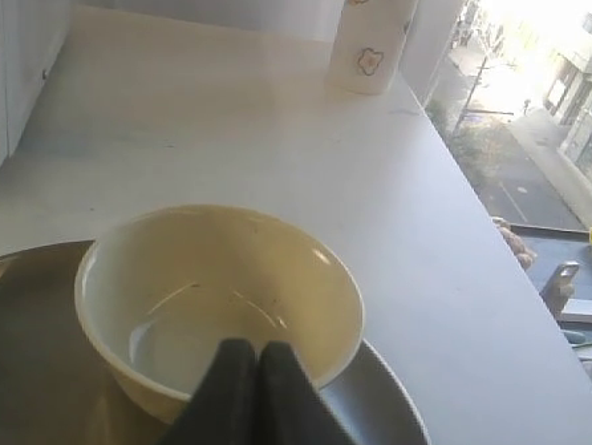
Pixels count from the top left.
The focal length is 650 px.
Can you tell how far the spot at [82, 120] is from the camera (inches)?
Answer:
20 in.
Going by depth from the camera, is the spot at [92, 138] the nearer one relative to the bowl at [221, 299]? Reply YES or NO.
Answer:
NO.
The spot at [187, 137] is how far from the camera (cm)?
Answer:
53 cm.
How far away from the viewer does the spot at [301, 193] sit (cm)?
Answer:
49 cm.
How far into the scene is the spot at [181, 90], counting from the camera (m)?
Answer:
0.60 m.
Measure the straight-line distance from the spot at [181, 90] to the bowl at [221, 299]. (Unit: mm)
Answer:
300 mm.
